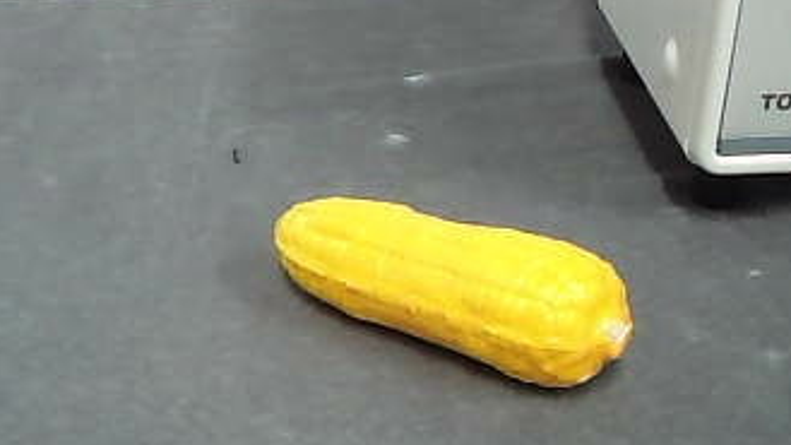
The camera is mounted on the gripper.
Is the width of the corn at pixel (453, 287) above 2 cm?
Yes.
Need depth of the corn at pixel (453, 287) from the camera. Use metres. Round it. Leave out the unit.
0.34
